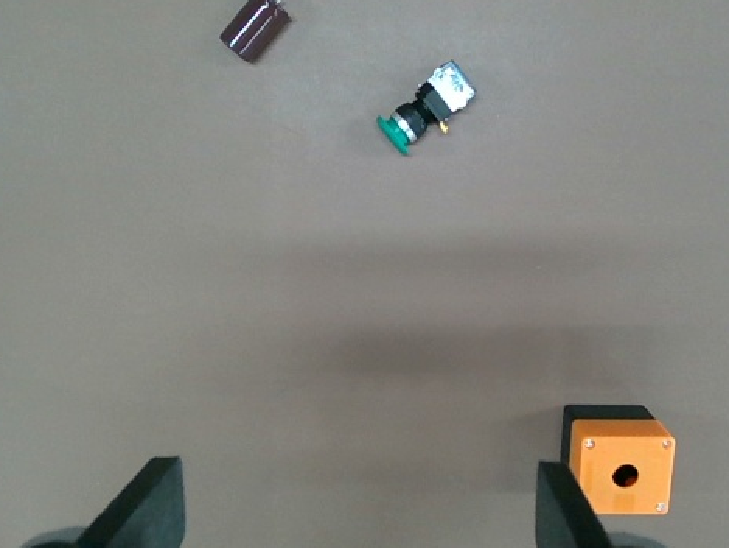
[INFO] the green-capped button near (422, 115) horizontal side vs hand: right
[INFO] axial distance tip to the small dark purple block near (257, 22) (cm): 33.4
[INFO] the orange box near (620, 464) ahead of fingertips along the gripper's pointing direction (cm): 32.0
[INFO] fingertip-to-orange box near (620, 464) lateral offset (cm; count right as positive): 19.5
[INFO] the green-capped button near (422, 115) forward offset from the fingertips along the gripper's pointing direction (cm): 34.0
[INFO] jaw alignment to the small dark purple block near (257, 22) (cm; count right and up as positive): [-10.2, 20.5]
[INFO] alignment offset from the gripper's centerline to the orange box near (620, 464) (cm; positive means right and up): [19.5, -15.4]
